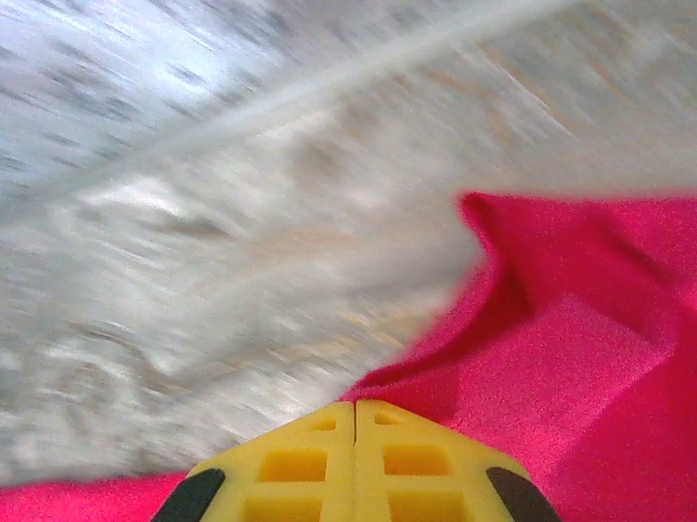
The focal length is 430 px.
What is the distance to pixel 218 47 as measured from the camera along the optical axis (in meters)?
0.218

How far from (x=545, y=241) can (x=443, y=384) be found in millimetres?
61

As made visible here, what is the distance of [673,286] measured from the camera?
0.425 ft

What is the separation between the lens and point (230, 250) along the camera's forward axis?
227mm

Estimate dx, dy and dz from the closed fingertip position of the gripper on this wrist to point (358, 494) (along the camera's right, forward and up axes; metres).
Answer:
(0.000, -0.036, 0.004)

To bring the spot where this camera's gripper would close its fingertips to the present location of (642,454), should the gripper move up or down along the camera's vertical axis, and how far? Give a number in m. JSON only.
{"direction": "down", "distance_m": 0.025}

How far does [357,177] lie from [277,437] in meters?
0.144

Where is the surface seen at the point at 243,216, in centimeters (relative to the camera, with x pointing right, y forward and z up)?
(-5.7, 22.6, 2.4)

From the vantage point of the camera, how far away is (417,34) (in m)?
0.196

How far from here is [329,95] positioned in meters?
0.212

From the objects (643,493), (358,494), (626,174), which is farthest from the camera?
(626,174)

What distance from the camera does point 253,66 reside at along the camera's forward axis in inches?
9.22

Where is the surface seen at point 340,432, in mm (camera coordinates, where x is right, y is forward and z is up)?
(-2, 76, -31)

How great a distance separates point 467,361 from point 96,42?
225mm

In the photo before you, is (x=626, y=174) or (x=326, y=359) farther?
(x=326, y=359)

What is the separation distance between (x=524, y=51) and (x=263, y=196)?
0.137m

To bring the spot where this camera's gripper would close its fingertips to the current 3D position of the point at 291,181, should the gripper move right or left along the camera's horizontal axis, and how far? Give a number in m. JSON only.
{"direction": "left", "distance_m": 0.031}

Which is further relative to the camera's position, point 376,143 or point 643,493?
point 376,143

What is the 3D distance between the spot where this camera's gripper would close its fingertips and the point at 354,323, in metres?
0.097

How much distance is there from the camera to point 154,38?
0.207 m

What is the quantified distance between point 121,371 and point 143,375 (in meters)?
0.019

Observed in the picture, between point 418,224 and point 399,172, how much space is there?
26 mm

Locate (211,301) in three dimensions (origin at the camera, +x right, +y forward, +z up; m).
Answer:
(-0.074, 0.228, -0.022)

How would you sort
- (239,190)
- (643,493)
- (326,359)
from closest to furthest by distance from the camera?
1. (643,493)
2. (326,359)
3. (239,190)

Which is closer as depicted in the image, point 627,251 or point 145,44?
point 627,251

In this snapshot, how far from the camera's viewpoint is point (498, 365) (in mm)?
149

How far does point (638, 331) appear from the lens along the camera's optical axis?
5.25 inches
